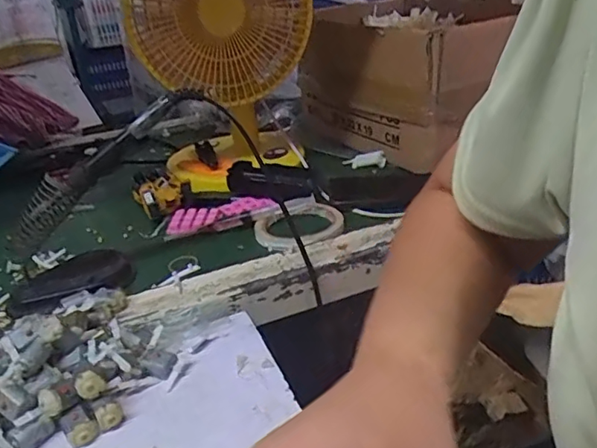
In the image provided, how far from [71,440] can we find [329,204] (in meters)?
0.37

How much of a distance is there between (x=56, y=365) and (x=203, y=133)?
0.62 meters

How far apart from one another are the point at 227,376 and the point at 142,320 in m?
0.10

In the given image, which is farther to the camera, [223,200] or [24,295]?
[223,200]

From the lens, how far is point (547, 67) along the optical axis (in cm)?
26.0

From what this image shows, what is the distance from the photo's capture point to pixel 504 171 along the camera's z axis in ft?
0.98

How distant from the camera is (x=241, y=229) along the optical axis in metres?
0.62

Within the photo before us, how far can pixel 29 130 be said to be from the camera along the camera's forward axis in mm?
889

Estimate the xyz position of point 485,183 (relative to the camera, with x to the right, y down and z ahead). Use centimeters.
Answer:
(10.5, -2.2, 30.8)

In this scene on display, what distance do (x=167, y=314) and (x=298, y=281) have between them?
125 mm

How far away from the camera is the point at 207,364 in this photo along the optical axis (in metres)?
0.43

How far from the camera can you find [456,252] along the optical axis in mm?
326

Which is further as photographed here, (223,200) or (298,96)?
(298,96)

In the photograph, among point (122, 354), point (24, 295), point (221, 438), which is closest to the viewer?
point (221, 438)

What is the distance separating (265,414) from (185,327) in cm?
11.9

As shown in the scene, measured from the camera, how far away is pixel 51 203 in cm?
48.8

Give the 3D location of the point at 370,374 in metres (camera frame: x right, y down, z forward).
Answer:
(0.028, 0.058, 0.213)

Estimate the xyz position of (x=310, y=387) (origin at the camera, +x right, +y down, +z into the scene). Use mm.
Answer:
(20, 288, 965)

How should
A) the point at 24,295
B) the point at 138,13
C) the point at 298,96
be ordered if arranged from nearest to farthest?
the point at 24,295 → the point at 138,13 → the point at 298,96

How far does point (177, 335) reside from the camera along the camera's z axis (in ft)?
1.51

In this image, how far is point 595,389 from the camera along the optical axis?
0.707ft

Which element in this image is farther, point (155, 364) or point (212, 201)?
point (212, 201)

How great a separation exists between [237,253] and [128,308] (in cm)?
13.9
